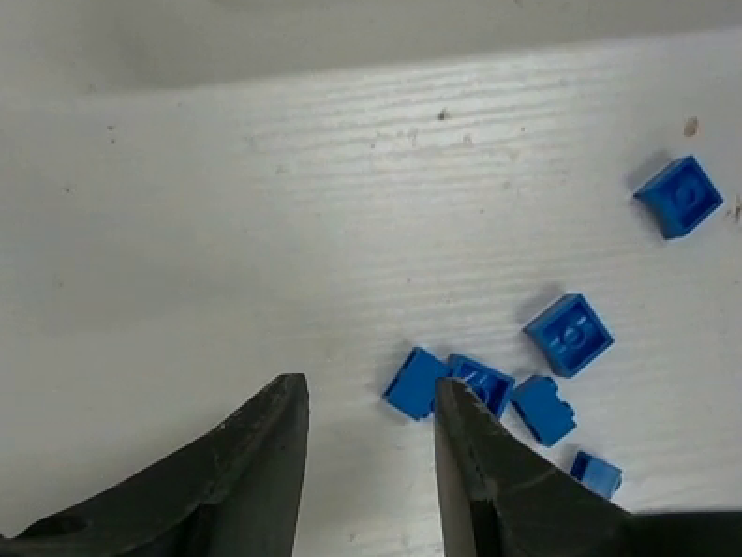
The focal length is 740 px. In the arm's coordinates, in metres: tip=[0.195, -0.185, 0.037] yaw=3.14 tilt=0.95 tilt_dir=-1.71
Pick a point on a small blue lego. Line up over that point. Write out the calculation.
Small blue lego: at (681, 197)
Where the gripper would land: (361, 384)
Gap right in the picture ≈ 0.085 m
Gap up in the picture ≈ 0.048 m
Picture right, in the arm's axes = (cos(yaw), sin(yaw)) = (cos(3.14), sin(3.14)) = (-1.000, 0.002)
Picture up, in the arm's axes = (-sin(yaw), cos(yaw)) = (-0.002, -1.000)
Move = gap right * picture right + gap up * picture up = 0.085 * (-1.000, 0.002) + 0.048 * (-0.002, -1.000) = (-0.085, -0.048) m
Goal = tip + move = (0.195, -0.185) + (-0.085, -0.048) = (0.110, -0.233) m
Length of the move = sqrt((-0.085)^2 + (-0.048)^2) = 0.098 m
Already lined up (within 0.02 m)? 0.098 >= 0.02, so no
